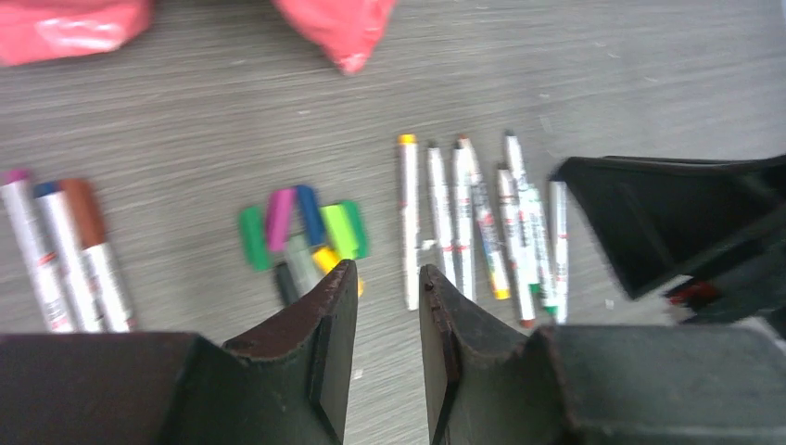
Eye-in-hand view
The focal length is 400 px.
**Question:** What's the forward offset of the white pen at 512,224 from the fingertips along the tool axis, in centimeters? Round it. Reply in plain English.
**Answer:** To be level with the white pen at 512,224, the gripper must still advance 12 cm.

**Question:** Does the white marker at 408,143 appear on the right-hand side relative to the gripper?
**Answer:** Yes

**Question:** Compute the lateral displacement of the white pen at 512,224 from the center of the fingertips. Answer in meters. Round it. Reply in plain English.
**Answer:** The arm's lateral step to align the jaws with the white pen at 512,224 is 0.10 m to the right.

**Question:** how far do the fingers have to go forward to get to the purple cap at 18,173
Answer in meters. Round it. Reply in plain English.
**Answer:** Along the gripper's pointing direction, the purple cap at 18,173 lies ahead of the fingertips by 0.08 m.

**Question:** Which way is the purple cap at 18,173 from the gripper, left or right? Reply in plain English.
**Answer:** Relative to my fingers, the purple cap at 18,173 is on my left.

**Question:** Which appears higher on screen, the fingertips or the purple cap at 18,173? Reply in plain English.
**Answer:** The purple cap at 18,173 is higher in the camera image.

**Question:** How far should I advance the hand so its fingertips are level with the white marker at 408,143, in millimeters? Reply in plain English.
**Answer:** The forward offset of the white marker at 408,143 from the gripper's fingertips along the approach axis is 152 mm.

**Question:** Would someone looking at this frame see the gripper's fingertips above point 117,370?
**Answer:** Yes.

